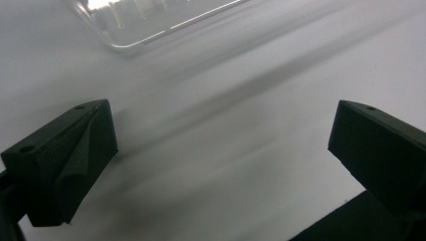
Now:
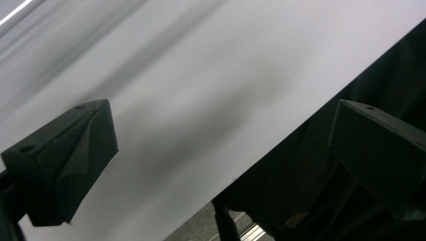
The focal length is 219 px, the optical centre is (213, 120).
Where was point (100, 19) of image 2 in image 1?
[287, 20]
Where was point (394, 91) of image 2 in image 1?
out of view
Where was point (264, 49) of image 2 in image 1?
[395, 80]
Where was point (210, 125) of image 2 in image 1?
hidden
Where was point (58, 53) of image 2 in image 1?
[248, 37]
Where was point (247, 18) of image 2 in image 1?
[387, 51]
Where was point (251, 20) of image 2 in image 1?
[390, 54]
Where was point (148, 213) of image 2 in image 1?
[261, 216]
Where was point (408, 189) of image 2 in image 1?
on the gripper
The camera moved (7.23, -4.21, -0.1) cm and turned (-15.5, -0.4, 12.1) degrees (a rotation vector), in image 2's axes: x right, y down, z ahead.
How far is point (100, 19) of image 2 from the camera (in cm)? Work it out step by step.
Match in image 1: (287, 20)
Lens distortion: small
Without the rotation = (287, 20) rotated by (15.5, 0.4, -12.1) degrees = (269, -82)
Parallax in x = 269 - 100 = 169 px
Pixels from centre = 269 - 213 = 56 px
Depth = (focal length * move right - pixels from centre * move ahead) / parallax = (219 * 7.23 - 56 * (-0.1)) / 169 = (1583.37 - (-5.6)) / 169 = 1588.97 / 169 = 9.4 cm
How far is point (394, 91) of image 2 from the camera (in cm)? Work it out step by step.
Match in image 1: out of view, so can't triangulate
Depth by eye ~ 19.8 cm
